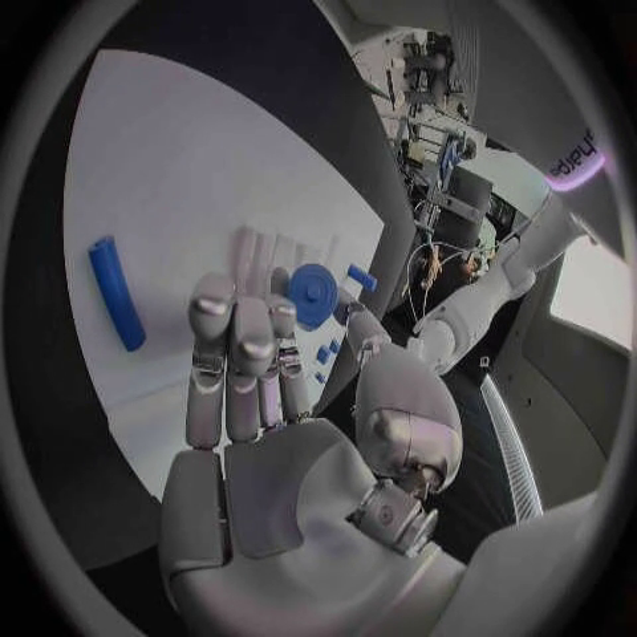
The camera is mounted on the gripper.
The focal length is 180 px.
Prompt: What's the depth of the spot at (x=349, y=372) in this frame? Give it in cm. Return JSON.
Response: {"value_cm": 61.7}

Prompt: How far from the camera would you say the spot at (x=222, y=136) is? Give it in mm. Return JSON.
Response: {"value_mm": 78}

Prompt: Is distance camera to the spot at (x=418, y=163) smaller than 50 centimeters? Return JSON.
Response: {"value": false}

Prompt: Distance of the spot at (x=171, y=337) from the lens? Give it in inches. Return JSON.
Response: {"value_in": 4.2}

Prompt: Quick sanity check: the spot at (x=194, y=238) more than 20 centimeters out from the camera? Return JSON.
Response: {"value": false}

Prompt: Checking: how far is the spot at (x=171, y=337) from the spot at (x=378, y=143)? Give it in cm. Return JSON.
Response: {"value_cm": 29.6}

